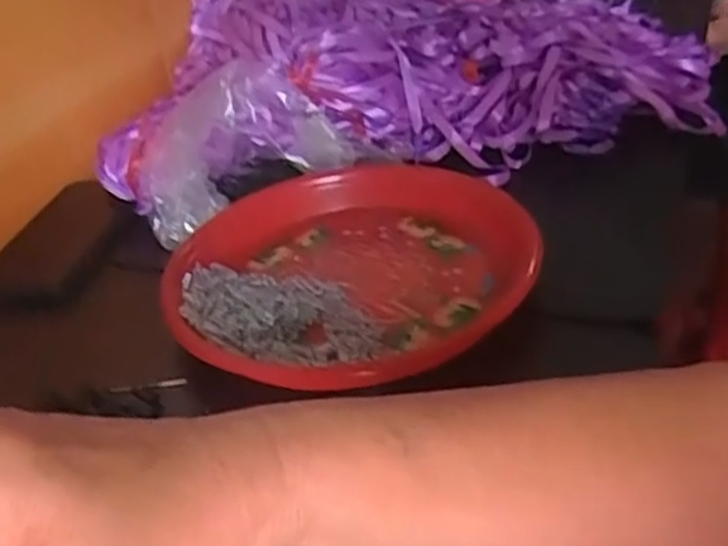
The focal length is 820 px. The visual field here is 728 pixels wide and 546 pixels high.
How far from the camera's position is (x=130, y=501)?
210mm

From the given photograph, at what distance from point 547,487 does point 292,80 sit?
46.4 centimetres

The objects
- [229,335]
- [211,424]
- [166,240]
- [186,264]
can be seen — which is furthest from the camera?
[166,240]

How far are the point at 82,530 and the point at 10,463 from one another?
0.078 ft

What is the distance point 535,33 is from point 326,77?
18.6cm

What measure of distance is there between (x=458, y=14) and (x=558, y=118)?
14.7 centimetres

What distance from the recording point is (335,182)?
1.985ft

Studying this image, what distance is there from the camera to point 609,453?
0.288 meters

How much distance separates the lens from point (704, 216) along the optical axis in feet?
3.827

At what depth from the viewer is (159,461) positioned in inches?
8.88

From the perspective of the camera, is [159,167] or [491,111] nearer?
[159,167]

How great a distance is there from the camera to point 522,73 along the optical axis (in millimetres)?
696

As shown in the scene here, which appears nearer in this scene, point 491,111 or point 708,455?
point 708,455

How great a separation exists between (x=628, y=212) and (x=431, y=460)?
0.981 meters

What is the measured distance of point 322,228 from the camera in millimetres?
601

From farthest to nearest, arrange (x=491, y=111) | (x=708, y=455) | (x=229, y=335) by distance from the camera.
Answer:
(x=491, y=111)
(x=229, y=335)
(x=708, y=455)

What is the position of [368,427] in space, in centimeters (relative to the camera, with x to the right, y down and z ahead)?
(0.1, 5.0, 26.6)

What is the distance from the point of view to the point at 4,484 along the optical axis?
193mm

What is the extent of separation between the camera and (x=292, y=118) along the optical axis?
667 mm

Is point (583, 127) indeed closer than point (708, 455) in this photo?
No

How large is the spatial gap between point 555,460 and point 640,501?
3.6 cm

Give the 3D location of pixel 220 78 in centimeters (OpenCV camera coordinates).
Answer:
(-10.8, -14.6, 61.8)

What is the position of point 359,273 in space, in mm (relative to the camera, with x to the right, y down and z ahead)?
(-3, 0, 546)
